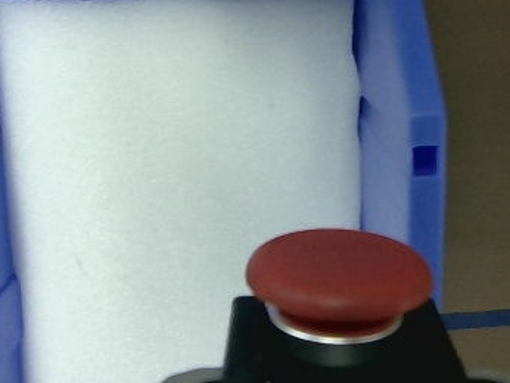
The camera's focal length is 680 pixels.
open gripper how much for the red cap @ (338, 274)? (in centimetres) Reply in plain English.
Just about 4.0 cm.

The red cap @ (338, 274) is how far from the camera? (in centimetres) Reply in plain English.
Around 14.8 cm.

